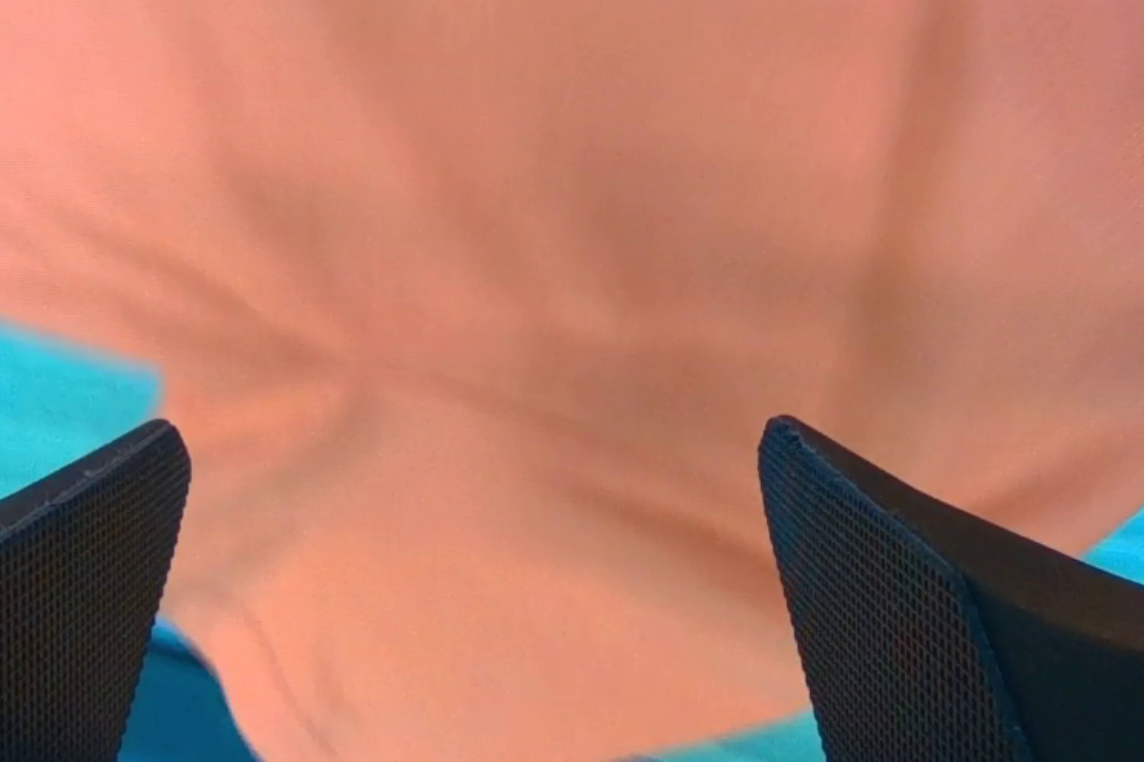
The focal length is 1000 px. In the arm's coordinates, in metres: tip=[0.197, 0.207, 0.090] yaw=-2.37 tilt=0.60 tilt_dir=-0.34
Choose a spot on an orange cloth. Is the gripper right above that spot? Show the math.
Orange cloth: at (572, 111)
Where the gripper would land: (591, 290)
Offset right in the picture ≈ -0.005 m
Offset up in the picture ≈ 0.040 m
Picture right, in the arm's axes = (cos(yaw), sin(yaw)) = (cos(-2.37), sin(-2.37)) = (-0.717, -0.697)
Picture up, in the arm's axes = (-sin(yaw), cos(yaw)) = (0.697, -0.717)
Move = offset right · picture right + offset up · picture up = -0.005 · (-0.717, -0.697) + 0.040 · (0.697, -0.717) = (0.031, -0.025) m
Goal = tip + move = (0.197, 0.207) + (0.031, -0.025) = (0.228, 0.182) m
Distance to move = √(0.031² + (-0.025)²) = 0.040 m
Lined up (within 0.02 m)? 0.040 ≥ 0.02, so no
